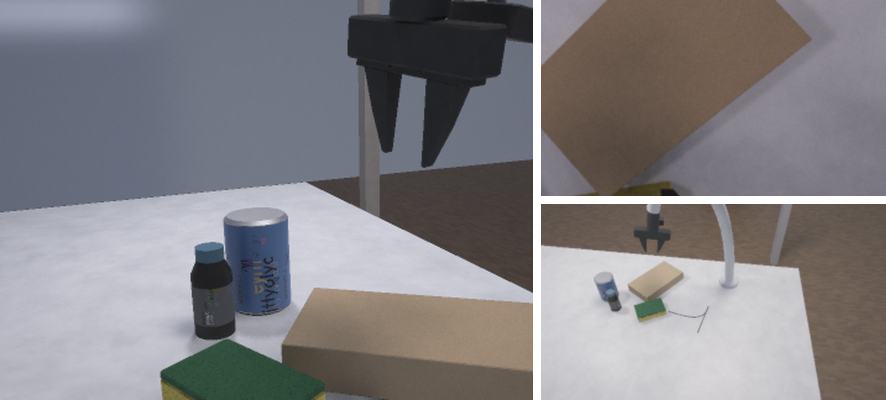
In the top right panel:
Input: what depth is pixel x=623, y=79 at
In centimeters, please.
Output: 23.6 cm
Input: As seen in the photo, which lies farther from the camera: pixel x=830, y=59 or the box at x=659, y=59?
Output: Pixel x=830, y=59
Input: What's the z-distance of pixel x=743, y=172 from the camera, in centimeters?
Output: 30.8 cm
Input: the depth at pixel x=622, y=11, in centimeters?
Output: 22.2 cm
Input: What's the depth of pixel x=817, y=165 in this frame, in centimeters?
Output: 31.2 cm
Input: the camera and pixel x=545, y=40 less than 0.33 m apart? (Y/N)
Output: Y
